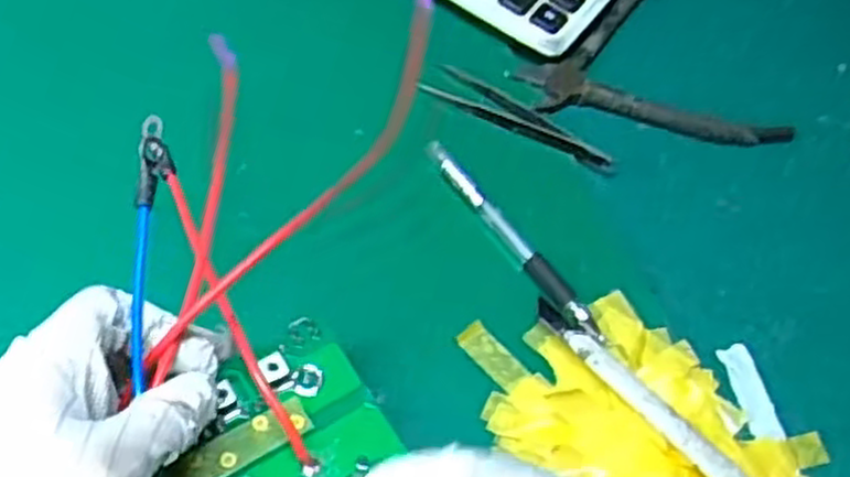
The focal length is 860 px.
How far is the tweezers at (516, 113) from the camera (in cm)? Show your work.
Opposite edges: (424, 83), (613, 168)
Actual size across the line of sight ~ 10.9 cm
Size in the image = sqrt((613 - 424)**2 + (168 - 83)**2) = 207 px
Distance from the camera = focal length * actual size / size in the image = 860 * 10.9 / 207 = 45.3 cm
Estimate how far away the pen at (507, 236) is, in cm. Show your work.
Opposite edges: (427, 149), (599, 337)
Actual size across the line of sight ~ 12.7 cm
Size in the image = sqrt((599 - 427)**2 + (337 - 149)**2) = 255 px
Distance from the camera = focal length * actual size / size in the image = 860 * 12.7 / 255 = 42.8 cm
